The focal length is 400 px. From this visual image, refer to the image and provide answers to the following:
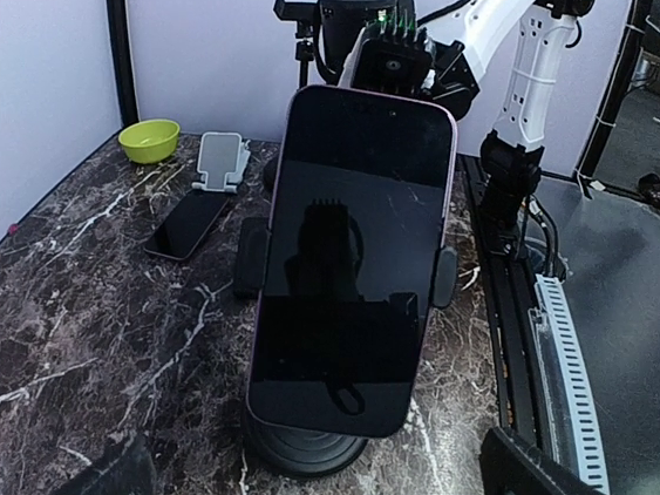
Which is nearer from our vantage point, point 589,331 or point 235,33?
point 589,331

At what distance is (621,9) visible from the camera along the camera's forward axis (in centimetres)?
52.4

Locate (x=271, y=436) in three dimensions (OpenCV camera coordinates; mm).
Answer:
(-45, 151, 295)

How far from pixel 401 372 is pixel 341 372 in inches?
0.98

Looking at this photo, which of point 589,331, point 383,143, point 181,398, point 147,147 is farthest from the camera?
point 147,147

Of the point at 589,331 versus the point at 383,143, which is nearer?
the point at 383,143

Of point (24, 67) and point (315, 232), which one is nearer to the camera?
point (315, 232)

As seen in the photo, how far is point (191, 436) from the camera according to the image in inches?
12.68

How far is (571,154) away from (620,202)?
159 mm

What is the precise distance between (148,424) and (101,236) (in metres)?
0.302

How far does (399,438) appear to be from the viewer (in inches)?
13.48

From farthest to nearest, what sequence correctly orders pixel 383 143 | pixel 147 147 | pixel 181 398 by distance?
pixel 147 147 > pixel 181 398 > pixel 383 143

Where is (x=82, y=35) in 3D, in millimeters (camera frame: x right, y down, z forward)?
(-469, -408, 595)

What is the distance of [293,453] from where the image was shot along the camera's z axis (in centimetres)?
28.9

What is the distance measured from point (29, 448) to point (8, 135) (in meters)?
0.486

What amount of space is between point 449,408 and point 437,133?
0.304 meters

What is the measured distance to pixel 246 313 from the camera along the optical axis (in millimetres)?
438

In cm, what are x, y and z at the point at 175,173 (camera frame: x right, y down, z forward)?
(-26.3, -12.7, 64.5)

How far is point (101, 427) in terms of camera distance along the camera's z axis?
1.020 feet

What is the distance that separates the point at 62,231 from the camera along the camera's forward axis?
509 millimetres

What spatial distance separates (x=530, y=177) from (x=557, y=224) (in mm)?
173

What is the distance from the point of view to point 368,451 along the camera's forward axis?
33.0cm

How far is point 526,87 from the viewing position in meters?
0.442
